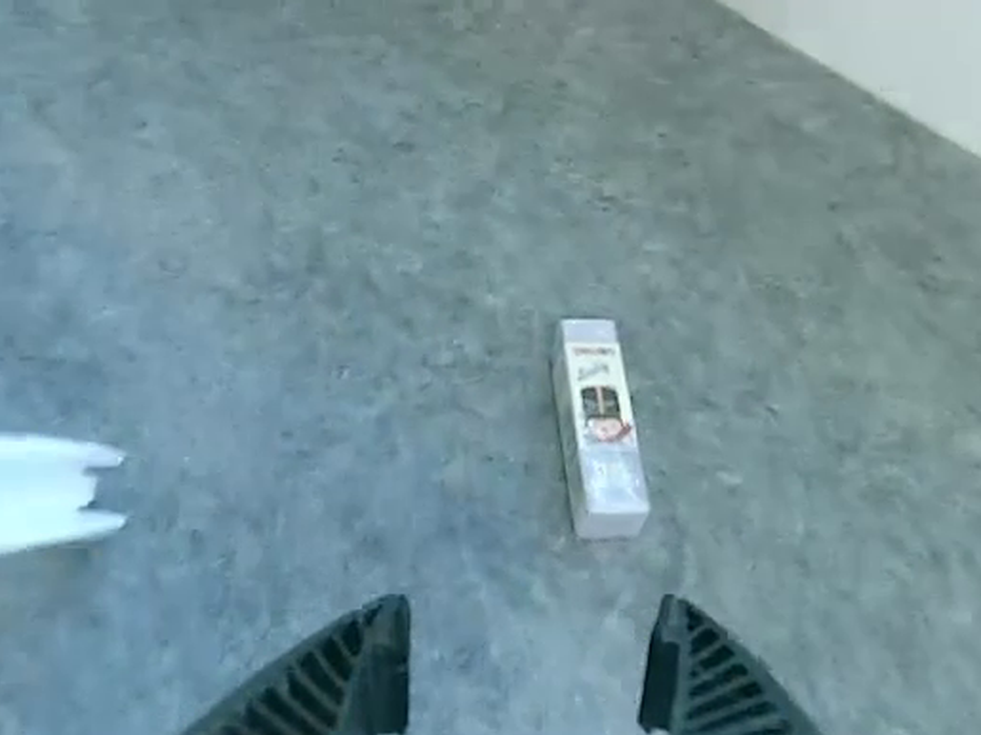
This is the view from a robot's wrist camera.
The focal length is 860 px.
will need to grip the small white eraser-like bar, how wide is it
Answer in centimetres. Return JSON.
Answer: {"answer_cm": 2.0}
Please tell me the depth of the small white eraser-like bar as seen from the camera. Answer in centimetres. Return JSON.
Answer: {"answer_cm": 22.2}
